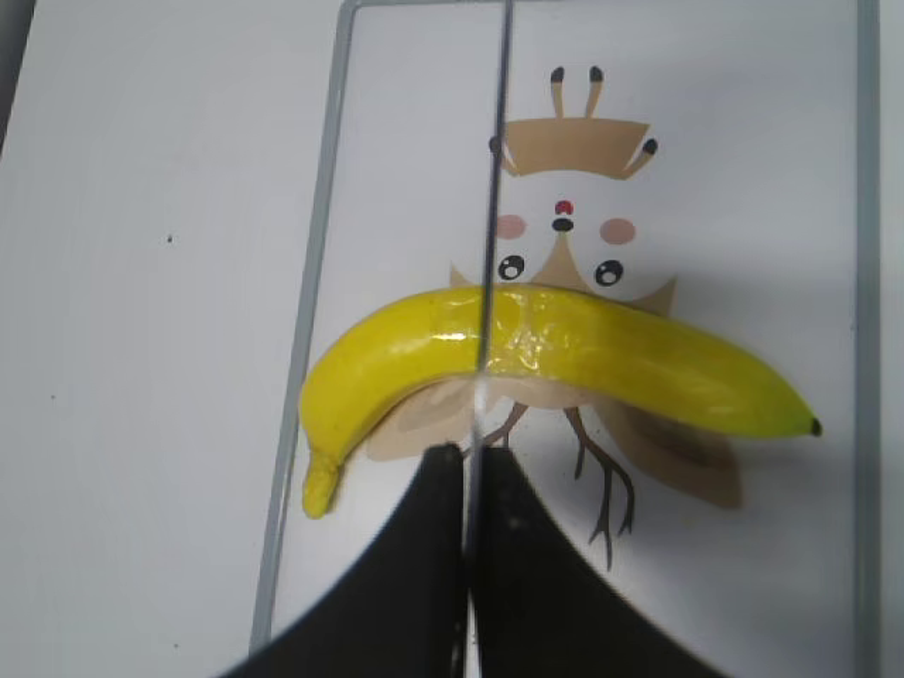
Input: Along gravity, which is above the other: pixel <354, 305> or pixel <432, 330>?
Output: Pixel <432, 330>
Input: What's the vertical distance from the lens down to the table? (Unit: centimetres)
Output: About 26.5 cm
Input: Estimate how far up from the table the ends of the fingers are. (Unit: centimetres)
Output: About 14.5 cm
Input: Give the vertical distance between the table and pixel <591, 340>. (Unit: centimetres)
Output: About 1.9 cm
